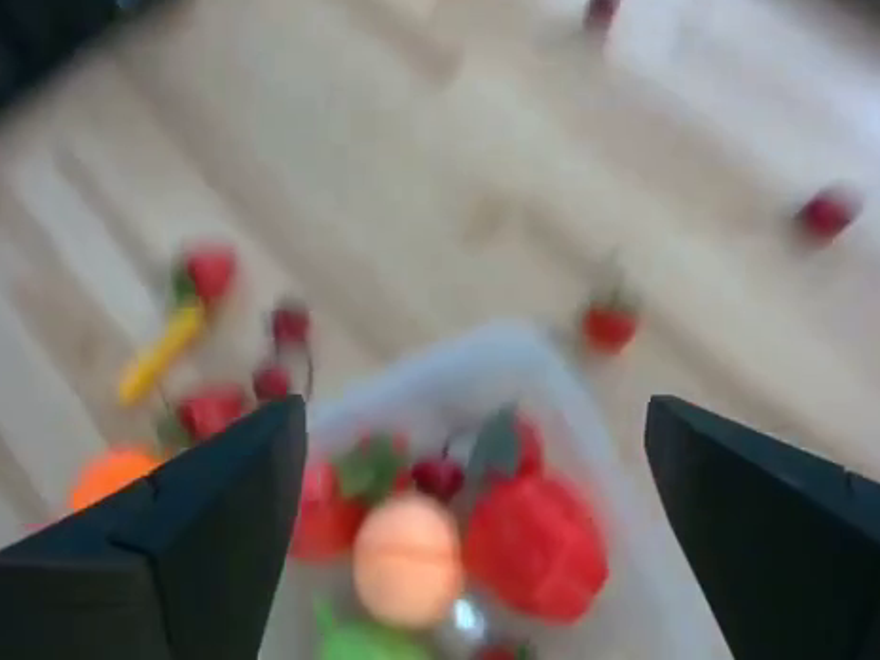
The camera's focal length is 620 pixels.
Question: camera to the strawberry @ (607, 323) distance pls
No need to be exact.
Answer: The range from the camera to the strawberry @ (607, 323) is 31 cm.

Question: Relative to where the hand is now, is the strawberry @ (607, 323) left or right?
Answer: Horizontally, the strawberry @ (607, 323) is offset from the gripper to the right.

